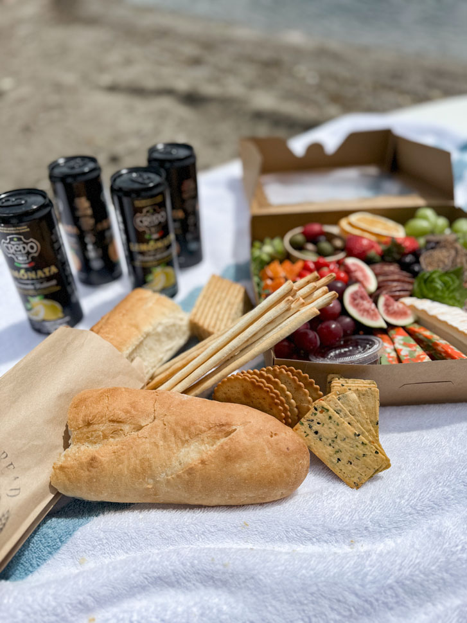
The actual distance between the breadstick at column 260, row 346 and the can with lemon graphic at column 146, row 228 is close to 6.9 in.
The actual distance between the black drink can at column 86, row 218 and the sliced baguette piece at column 176, row 451 is close to 11.2 in.
The actual distance between pixel column 297, row 225 and the bundle of breadsticks at column 245, row 337 is close to 10.4 in.
